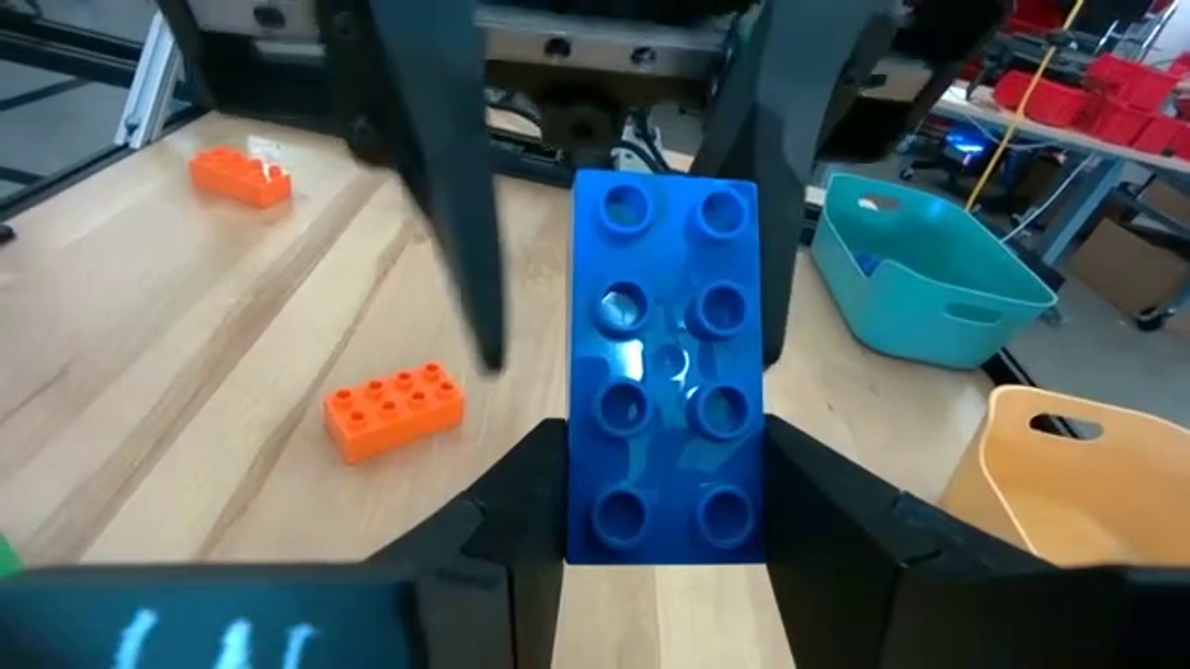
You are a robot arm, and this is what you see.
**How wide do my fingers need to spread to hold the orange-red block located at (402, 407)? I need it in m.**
Approx. 0.036 metres.

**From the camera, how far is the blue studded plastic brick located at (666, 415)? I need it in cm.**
Approx. 9.9 centimetres.

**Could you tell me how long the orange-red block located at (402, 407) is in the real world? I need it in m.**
Approx. 0.065 metres.

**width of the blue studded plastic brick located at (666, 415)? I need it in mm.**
Approx. 32 millimetres.

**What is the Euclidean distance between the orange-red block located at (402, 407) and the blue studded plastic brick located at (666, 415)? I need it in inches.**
Approx. 9.1 inches.

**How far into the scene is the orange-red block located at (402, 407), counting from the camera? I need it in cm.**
Approx. 30.1 centimetres.

